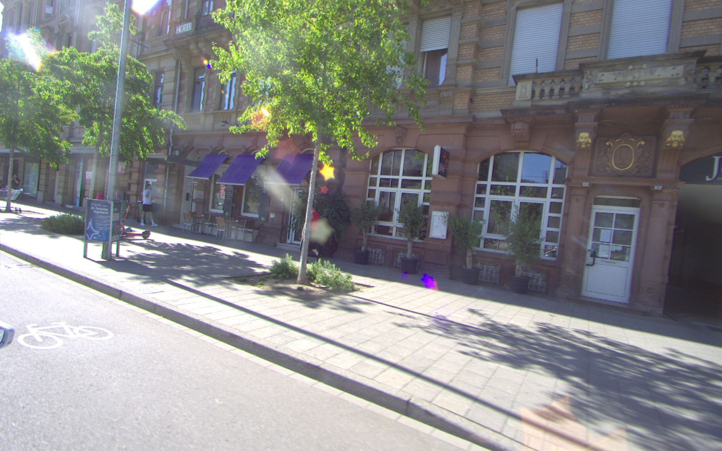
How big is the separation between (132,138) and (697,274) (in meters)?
22.8

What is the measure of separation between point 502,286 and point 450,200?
2742 mm

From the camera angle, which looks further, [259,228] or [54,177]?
[54,177]

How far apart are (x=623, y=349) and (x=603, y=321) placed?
2.08 m

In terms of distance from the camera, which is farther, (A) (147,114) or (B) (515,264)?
(A) (147,114)

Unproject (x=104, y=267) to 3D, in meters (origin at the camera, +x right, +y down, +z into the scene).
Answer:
(-5.20, 0.62, 7.47)

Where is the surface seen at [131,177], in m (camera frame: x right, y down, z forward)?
(-12.61, -3.05, 20.28)

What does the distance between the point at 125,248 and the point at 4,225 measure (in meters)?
5.93

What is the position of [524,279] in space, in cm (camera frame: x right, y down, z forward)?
(415, 109, 952)

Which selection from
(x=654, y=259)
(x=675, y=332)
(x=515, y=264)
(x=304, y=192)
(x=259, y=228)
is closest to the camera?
(x=675, y=332)

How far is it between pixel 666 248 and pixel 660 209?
0.86 m

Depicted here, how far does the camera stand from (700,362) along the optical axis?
17.8 ft

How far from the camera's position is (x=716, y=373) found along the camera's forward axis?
498 cm

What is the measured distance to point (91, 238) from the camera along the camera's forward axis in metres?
8.20

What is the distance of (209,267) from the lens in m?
8.58

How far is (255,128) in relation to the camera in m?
8.23

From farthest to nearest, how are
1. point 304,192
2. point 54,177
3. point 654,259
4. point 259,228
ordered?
point 54,177 > point 259,228 > point 304,192 > point 654,259

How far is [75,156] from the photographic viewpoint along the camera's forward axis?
2129 centimetres

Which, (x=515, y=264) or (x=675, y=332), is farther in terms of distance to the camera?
(x=515, y=264)

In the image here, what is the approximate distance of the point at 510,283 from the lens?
1025 centimetres

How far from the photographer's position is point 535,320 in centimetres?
690

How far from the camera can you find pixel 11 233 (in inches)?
431

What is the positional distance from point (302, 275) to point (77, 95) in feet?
32.9
